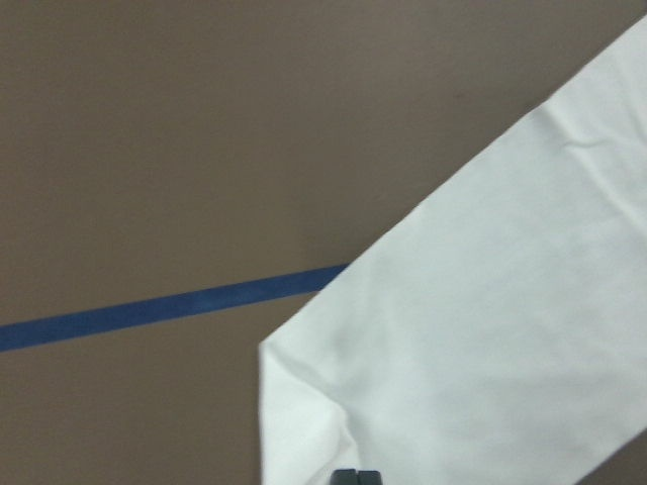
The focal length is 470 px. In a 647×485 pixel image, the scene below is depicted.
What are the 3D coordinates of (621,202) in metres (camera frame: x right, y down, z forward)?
(0.144, -0.021, 0.228)

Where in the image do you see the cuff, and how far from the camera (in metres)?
(485, 333), 0.205 metres

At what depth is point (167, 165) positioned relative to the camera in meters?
0.187

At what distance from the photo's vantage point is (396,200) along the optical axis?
0.205 m

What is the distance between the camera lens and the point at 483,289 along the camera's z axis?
0.207m

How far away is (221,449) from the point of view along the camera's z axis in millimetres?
181

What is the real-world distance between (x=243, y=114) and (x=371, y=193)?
6.3 centimetres

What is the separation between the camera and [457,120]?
21.5 centimetres

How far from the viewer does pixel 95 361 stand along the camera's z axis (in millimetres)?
175

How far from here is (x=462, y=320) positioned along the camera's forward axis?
20.4 cm

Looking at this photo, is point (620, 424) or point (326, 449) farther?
point (620, 424)

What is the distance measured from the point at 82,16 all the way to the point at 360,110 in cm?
11.8

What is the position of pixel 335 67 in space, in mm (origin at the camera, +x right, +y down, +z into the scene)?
(5, -78, 206)

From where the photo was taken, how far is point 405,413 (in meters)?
0.196

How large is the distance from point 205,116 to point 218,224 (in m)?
0.045

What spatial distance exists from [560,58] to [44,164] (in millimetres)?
236

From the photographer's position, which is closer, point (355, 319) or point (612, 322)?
point (355, 319)

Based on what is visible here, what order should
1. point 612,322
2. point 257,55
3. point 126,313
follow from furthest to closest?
point 612,322 > point 257,55 > point 126,313
